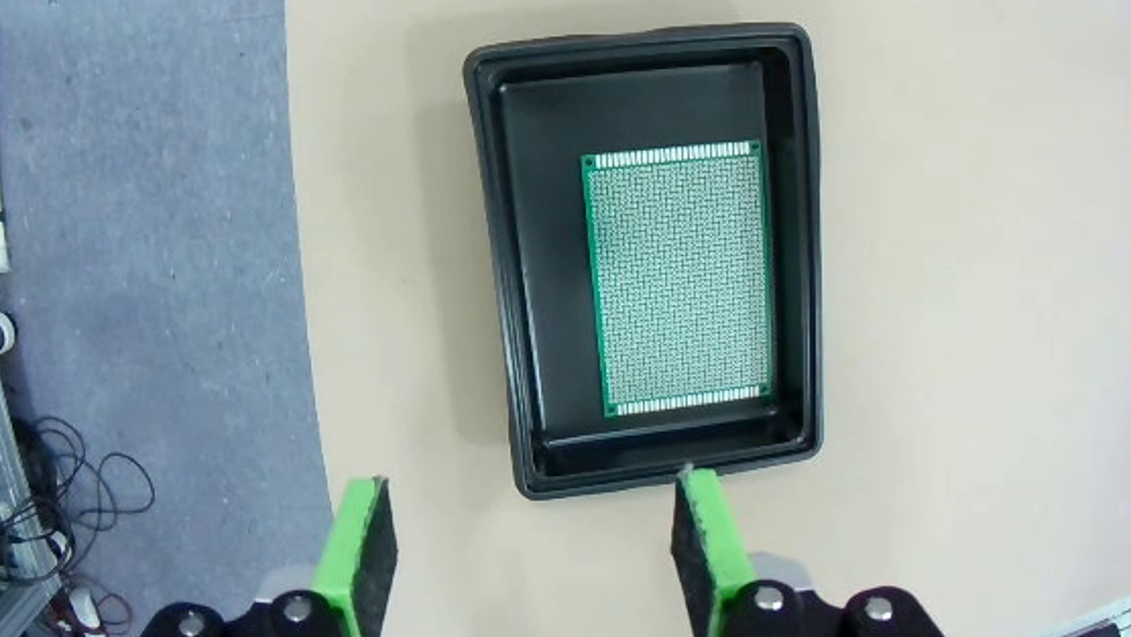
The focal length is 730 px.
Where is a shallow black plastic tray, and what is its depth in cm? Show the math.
Location: (554, 100)
Edges: (495, 274), (818, 234)
Apparent size = √((818 − 495)² + (274 − 234)²) = 325 px
True size ≈ 13.4 cm
Depth = focal length × true size / apparent size = 730 × 13.4 / 325 = 30.1 cm
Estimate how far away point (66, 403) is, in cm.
125.0
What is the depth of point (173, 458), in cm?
128.2
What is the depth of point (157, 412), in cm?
125.8
